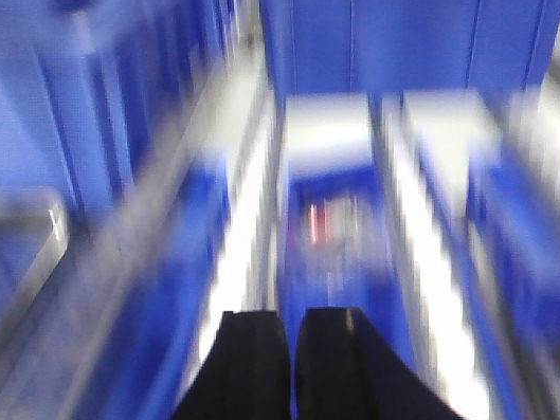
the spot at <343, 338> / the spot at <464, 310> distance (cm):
33.0
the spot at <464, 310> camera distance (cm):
40.1
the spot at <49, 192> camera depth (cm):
44.4
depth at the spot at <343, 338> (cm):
10.1
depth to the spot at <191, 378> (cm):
35.5
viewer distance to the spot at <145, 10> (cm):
50.1
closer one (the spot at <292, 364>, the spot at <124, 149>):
spot at <292, 364>
